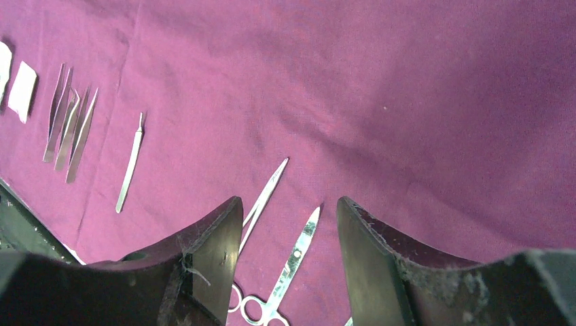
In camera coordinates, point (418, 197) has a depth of 0.202m.
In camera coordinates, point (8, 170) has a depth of 0.443m.
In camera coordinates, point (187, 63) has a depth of 0.278m.
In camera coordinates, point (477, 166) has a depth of 0.185m.
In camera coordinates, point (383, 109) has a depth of 0.207m.
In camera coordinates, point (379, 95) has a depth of 0.207m.
